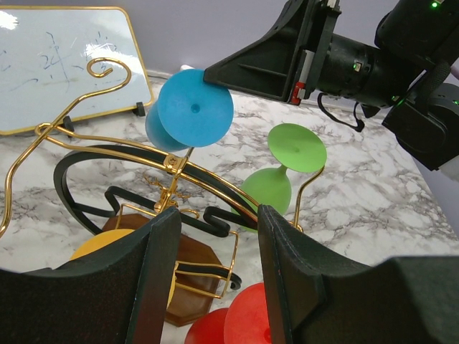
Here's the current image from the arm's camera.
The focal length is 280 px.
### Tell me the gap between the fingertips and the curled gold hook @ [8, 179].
18.6cm away.

